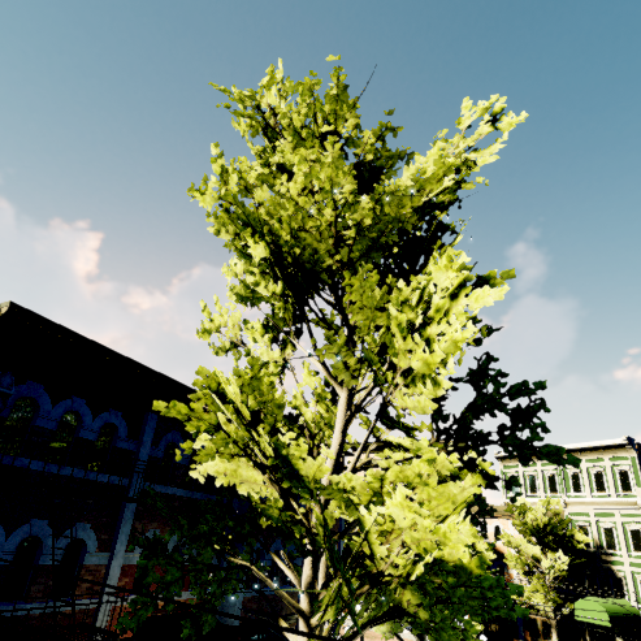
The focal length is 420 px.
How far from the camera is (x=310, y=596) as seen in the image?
7249 millimetres

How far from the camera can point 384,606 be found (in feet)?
27.9

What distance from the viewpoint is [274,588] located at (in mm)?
6307

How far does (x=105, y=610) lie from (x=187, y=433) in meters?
4.59

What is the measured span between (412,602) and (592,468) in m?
31.4

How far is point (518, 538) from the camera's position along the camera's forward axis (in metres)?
30.6

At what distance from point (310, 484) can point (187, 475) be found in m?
6.35

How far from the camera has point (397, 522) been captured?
658 cm

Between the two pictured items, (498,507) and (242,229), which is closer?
(242,229)

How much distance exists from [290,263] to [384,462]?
446 cm

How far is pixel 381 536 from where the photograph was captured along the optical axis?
6.68m

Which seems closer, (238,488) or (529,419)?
(529,419)

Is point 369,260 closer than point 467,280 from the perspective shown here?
No

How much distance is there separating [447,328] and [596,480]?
3229cm

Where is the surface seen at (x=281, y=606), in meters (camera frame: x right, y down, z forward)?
(-1.33, 9.75, 13.47)

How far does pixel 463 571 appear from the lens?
653cm

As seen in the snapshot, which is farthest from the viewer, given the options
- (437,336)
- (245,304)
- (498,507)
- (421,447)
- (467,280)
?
(498,507)

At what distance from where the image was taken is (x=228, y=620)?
36.7 ft

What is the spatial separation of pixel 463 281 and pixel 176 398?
826 cm

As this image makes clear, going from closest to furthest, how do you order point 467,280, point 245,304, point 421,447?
point 421,447, point 467,280, point 245,304

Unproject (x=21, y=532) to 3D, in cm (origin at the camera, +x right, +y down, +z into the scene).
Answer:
(-567, 401, 730)

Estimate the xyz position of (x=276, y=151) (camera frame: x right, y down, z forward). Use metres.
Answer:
(-1.03, -3.81, 9.70)

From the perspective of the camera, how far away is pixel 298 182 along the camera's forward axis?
9223mm
